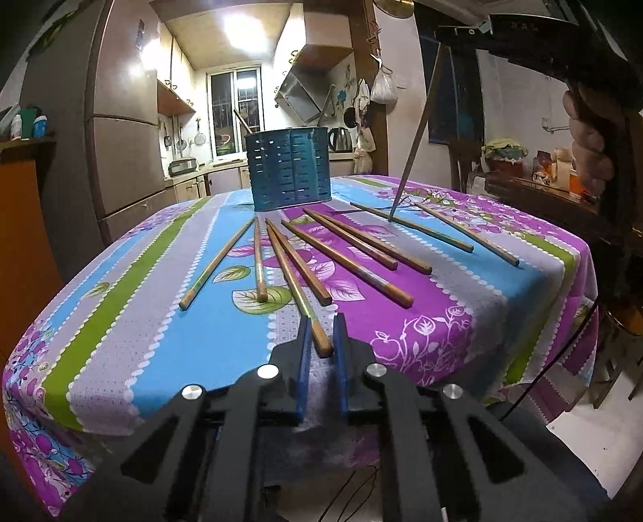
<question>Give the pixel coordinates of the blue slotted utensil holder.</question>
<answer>(289, 168)</answer>
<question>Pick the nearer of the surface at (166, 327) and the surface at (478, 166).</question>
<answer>the surface at (166, 327)</answer>
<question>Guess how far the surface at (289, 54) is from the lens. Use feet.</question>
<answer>5 feet</answer>
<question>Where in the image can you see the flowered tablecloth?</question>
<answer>(160, 321)</answer>
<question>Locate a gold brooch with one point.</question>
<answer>no gold brooch visible</answer>
